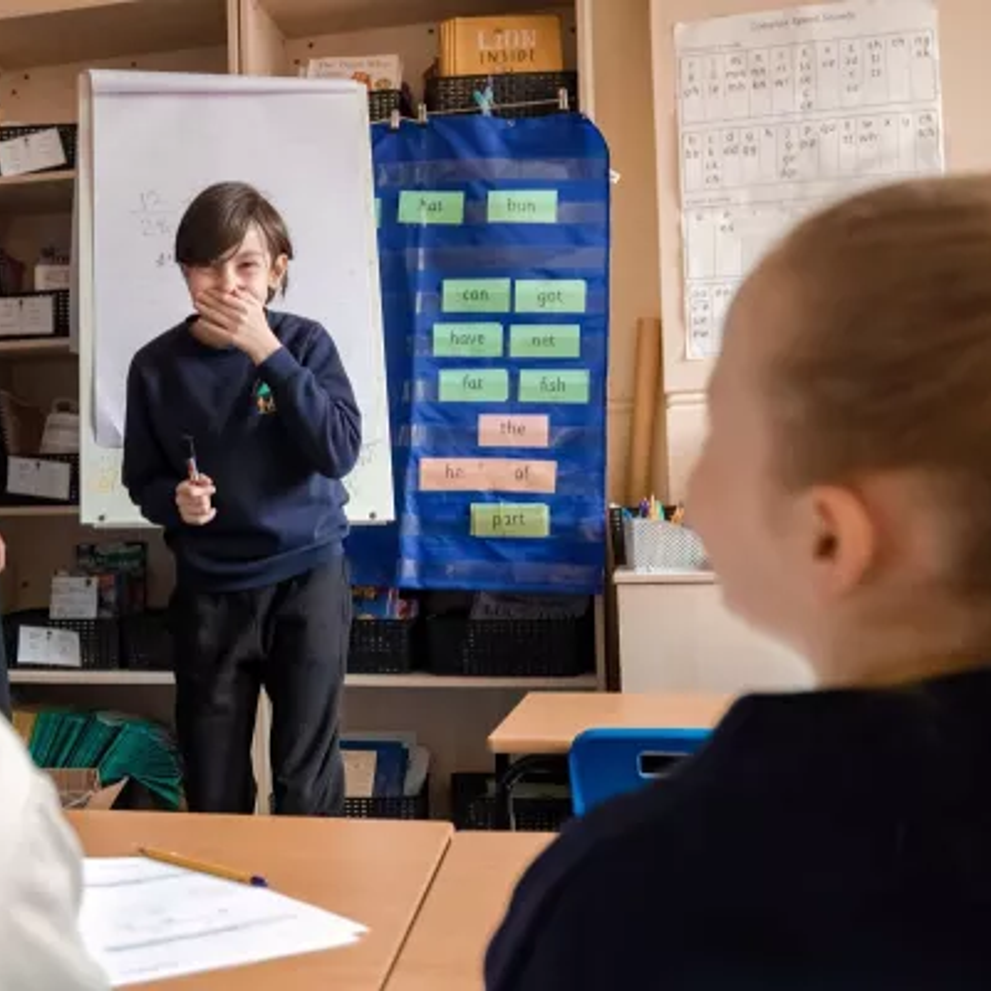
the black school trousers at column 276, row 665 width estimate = 29 cm
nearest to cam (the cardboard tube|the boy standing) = The boy standing
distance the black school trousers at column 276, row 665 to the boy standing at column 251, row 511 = 27 cm
